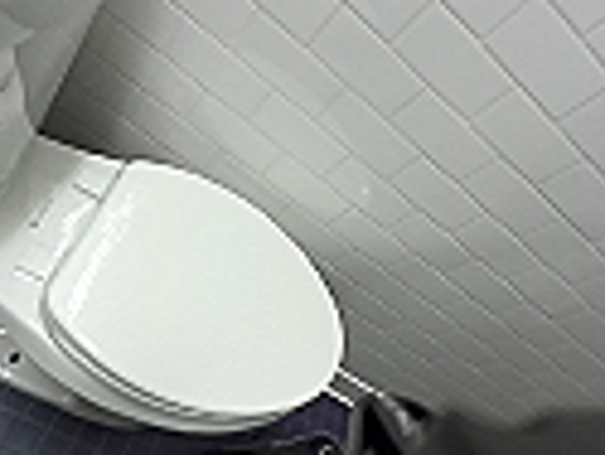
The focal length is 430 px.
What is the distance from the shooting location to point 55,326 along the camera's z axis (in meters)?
0.495

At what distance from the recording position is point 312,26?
56.1 centimetres

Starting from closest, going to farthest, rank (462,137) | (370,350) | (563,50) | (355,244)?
1. (563,50)
2. (462,137)
3. (355,244)
4. (370,350)

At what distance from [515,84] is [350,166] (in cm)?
25.5

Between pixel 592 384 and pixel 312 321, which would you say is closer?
pixel 312 321

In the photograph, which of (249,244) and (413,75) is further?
(249,244)

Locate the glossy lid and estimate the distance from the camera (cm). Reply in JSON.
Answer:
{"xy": [196, 292], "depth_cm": 61.2}

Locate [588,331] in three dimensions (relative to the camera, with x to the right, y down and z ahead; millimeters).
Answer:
(540, 197, 807)

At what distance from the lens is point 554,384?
0.949 meters

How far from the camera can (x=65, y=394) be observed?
81.3cm

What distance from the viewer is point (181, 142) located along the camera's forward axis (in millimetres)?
750

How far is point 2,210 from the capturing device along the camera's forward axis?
0.568 metres

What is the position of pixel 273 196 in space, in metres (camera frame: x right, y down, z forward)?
(-0.052, -0.056, 0.780)

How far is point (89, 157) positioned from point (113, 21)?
197 mm

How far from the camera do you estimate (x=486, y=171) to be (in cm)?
63.8

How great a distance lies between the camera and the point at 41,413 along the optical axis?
0.826m

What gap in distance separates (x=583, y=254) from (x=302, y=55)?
538mm

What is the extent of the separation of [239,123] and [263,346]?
0.347 meters
